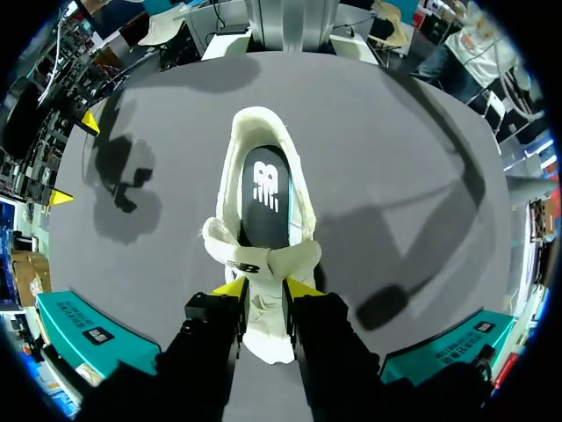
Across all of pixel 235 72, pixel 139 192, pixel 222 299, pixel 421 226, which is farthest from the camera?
pixel 235 72

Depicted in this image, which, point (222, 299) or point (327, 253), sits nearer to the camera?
point (222, 299)

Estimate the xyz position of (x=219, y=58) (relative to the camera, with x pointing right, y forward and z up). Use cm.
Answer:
(-13.1, 31.6, 35.8)

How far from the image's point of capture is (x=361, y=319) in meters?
0.218

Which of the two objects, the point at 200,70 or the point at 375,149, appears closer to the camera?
the point at 375,149

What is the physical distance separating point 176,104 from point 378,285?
1.600 feet

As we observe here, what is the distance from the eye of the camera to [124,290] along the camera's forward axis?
23.7 centimetres

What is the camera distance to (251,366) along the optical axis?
21.0cm

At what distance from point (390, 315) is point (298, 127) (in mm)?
333

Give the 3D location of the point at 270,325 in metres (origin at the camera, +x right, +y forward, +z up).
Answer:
(-0.005, 0.165, -0.118)

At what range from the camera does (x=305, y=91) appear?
28.5 cm

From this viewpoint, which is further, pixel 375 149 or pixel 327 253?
pixel 375 149

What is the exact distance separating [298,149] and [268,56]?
25.6 centimetres

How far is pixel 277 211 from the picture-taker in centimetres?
21.4

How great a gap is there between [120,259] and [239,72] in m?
0.434

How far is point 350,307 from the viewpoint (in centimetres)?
22.3

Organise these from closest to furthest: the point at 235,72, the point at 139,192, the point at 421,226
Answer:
the point at 421,226
the point at 139,192
the point at 235,72

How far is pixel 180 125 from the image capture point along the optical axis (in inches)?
11.26

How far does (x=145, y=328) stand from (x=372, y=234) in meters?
0.415

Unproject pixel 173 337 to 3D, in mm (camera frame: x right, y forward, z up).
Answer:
(-168, 221, -210)

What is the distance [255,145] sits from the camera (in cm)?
21.0

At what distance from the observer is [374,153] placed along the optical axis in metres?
0.260

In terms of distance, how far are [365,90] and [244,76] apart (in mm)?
244
